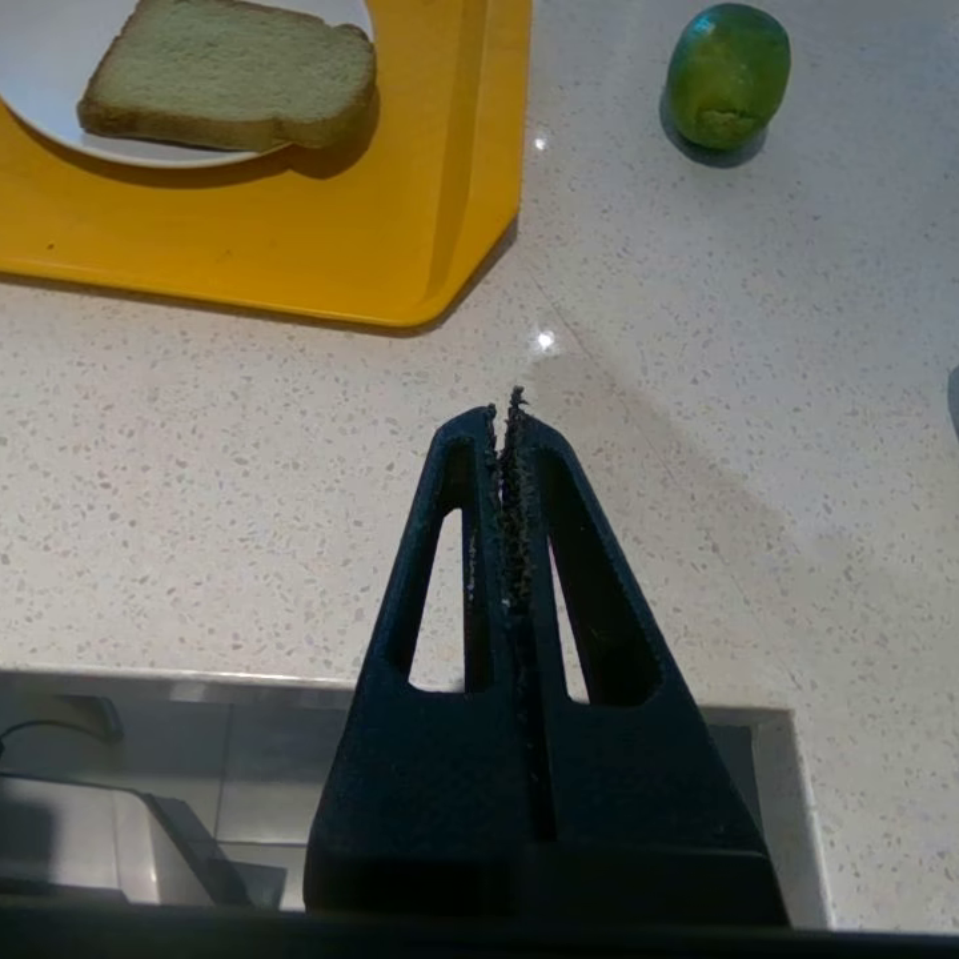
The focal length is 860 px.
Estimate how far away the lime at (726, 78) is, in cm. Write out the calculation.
Physical span ≈ 6.2 cm
Opposite edges: (671, 60), (783, 98)
Apparent span = √((783 − 671)² + (98 − 60)²) = 118 px
Distance from the camera = focal length × physical span / apparent span = 860 × 6.2 / 118 = 45.2 cm
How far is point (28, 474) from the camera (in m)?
0.352
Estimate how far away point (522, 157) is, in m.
0.465
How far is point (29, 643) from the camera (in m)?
0.322
